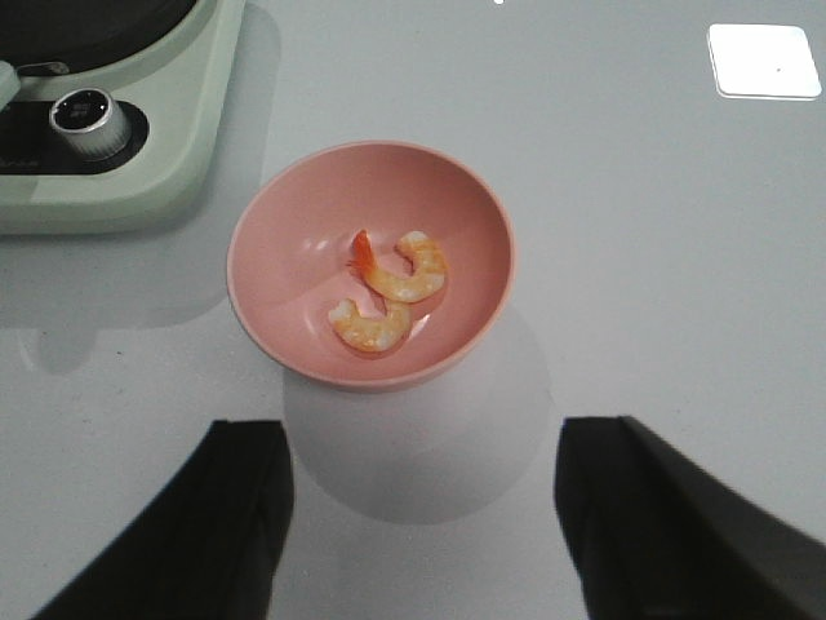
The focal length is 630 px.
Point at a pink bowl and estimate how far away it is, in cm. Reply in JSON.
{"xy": [385, 187], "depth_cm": 34.0}
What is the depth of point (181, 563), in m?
0.08
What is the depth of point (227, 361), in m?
0.34
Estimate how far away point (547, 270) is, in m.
0.36
